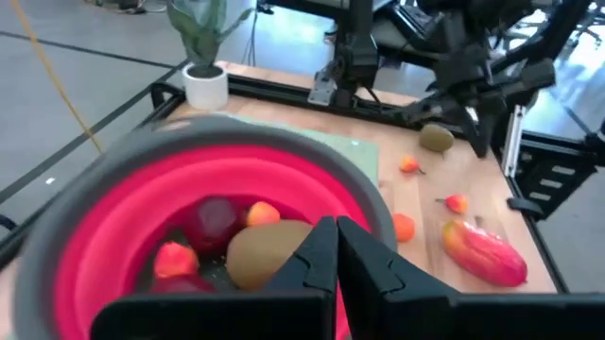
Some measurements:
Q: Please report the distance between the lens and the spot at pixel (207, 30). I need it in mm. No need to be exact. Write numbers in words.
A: Six hundred six millimetres
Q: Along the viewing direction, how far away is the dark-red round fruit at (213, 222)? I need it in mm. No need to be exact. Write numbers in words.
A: Two hundred twenty-five millimetres
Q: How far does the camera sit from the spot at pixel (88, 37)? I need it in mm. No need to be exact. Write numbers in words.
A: Three thousand fifty-eight millimetres
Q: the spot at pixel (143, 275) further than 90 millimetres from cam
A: Yes
